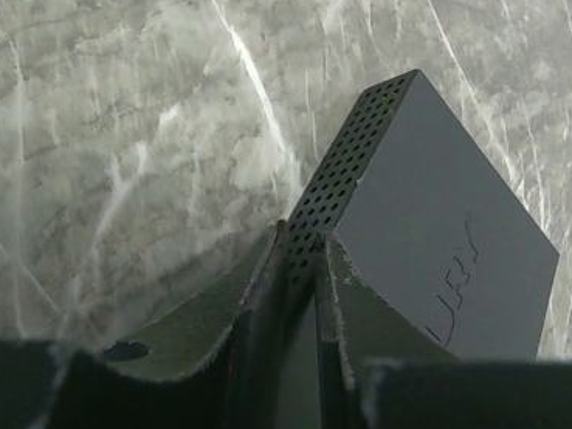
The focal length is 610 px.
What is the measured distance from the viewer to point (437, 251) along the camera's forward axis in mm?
182

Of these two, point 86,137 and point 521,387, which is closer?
point 521,387

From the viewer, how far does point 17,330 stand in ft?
0.43

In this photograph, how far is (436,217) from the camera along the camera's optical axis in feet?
0.60

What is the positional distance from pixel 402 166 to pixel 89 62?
0.298 ft

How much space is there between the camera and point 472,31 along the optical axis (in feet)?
0.87

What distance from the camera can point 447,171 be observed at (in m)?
0.19

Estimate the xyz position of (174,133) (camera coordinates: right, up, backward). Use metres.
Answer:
(-0.030, 0.022, -0.163)

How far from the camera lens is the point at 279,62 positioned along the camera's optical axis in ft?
0.62

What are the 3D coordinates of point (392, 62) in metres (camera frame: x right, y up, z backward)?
(0.041, 0.058, -0.226)

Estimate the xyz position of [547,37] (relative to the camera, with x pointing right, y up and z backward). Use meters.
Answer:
(0.143, 0.096, -0.316)

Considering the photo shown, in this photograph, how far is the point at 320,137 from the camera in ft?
0.64

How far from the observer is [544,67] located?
307 mm

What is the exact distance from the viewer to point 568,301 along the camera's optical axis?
28.0 centimetres

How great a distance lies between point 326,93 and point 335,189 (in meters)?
0.04

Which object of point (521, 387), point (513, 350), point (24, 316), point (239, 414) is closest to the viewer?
point (521, 387)

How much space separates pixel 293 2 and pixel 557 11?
20.6 centimetres

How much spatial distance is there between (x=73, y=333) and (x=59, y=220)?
0.083 ft

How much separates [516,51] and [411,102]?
137mm

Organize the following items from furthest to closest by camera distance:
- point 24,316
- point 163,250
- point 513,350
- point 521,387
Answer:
point 513,350
point 163,250
point 24,316
point 521,387

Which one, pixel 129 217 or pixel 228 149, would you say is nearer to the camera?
pixel 129 217

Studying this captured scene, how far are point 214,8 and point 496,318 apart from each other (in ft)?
0.43

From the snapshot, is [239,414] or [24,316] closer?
[239,414]
